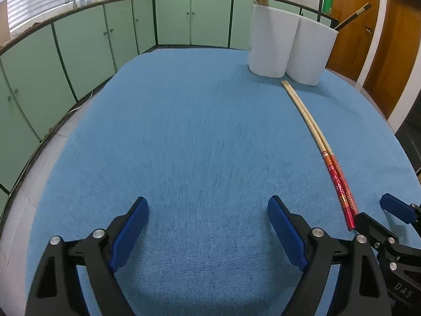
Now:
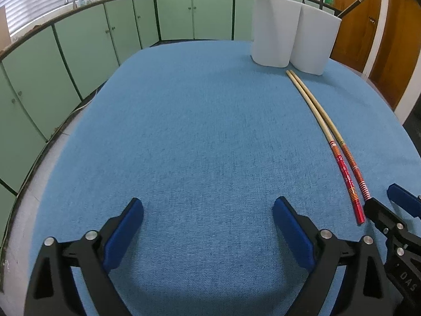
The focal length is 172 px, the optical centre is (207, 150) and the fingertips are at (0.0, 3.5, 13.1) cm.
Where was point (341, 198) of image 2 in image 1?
[332, 205]
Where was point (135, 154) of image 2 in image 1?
[136, 161]
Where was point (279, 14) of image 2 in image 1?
[277, 25]
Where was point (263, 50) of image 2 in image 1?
[260, 60]
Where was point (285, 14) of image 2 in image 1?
[283, 25]
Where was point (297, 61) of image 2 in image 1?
[293, 72]
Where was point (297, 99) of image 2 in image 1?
[292, 109]
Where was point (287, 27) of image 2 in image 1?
[284, 39]
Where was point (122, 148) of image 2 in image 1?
[123, 154]
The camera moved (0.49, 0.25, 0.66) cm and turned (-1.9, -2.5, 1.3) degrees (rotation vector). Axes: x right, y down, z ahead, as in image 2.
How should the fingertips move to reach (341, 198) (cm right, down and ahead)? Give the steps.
Match in image 1: (332, 205)
Lens distortion: too large to triangulate
Estimated depth ≈ 11.0 cm
Right of the camera ≈ 11.5 cm
Down from the camera ≈ 4.1 cm
Offset = (right, down, depth) - fingertips = (11.5, 4.1, 11.0) - (0.0, 3.5, 13.1) = (11.5, 0.6, -2.1) cm
If I closed now, would that point be between the fingertips? no
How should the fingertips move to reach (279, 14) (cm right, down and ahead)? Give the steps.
Match in image 1: (277, 25)
Lens distortion: too large to triangulate
Estimated depth ≈ 17.0 cm
Right of the camera ≈ 10.2 cm
Down from the camera ≈ -19.4 cm
Offset = (right, down, depth) - fingertips = (10.2, -19.4, 17.0) - (0.0, 3.5, 13.1) = (10.2, -22.9, 3.9) cm
If I closed now, would that point be between the fingertips? no
